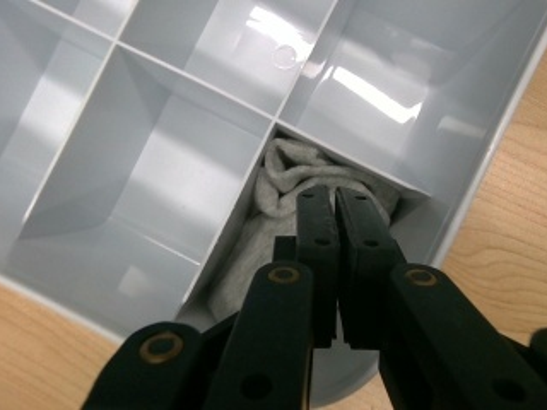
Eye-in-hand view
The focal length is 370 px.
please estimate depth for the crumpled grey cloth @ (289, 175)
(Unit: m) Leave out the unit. 0.128
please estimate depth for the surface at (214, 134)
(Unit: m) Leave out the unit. 0.182
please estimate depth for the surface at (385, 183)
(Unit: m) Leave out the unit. 0.126
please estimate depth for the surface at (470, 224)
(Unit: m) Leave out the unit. 0.175
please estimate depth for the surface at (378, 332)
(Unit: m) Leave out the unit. 0.075
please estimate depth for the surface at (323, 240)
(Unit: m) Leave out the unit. 0.078
